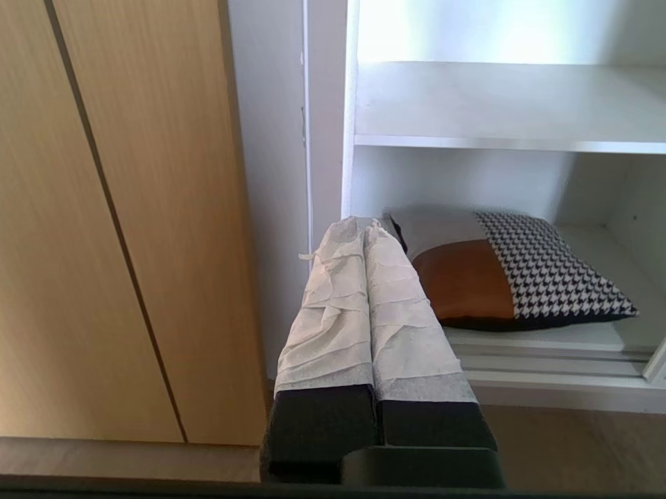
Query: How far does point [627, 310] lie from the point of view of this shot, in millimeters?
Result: 930 mm
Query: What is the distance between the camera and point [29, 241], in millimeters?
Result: 572 mm
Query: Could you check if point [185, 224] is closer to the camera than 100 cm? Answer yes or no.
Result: Yes
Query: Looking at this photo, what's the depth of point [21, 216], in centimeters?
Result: 54.9 cm
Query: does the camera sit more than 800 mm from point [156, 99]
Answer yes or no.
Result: No
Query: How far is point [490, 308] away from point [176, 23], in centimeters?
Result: 78.2 cm
